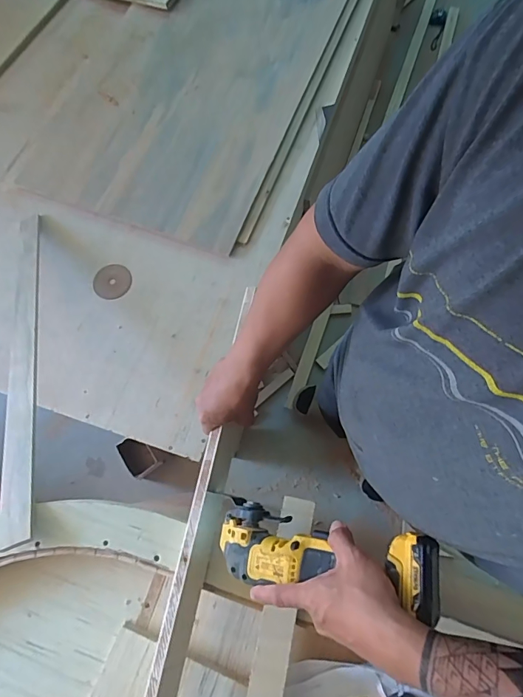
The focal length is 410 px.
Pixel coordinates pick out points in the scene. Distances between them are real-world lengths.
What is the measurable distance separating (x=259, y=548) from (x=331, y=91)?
122.7cm

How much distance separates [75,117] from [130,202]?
13.81 inches

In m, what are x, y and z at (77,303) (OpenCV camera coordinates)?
(-0.443, -0.112, 1.043)

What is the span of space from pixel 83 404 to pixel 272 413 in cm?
61.1

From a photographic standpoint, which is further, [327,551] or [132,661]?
[132,661]

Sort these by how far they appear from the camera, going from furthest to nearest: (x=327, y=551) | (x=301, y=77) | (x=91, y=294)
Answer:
(x=301, y=77), (x=91, y=294), (x=327, y=551)

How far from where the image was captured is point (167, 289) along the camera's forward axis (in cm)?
105.8

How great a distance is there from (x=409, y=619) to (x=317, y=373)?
107.0 cm

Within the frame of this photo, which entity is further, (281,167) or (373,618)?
(281,167)

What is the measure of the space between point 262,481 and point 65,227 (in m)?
0.931

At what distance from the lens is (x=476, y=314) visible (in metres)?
0.227

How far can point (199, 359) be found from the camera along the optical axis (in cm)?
99.7

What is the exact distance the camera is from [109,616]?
660 millimetres

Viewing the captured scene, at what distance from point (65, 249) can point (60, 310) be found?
5.89 inches

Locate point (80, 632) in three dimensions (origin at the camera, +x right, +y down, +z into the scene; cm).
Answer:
(-27.0, 42.7, 66.0)

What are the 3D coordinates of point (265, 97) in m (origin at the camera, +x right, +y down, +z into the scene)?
(0.014, -0.745, 1.209)

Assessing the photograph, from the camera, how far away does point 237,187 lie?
1103 millimetres

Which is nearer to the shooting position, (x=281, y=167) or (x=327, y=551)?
(x=327, y=551)

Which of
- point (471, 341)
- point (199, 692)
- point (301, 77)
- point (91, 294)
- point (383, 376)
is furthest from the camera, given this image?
point (301, 77)

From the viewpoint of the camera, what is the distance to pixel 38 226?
1.039 metres

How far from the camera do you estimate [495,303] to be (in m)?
0.213

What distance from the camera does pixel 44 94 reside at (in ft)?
3.988

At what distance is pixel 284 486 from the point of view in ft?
4.446
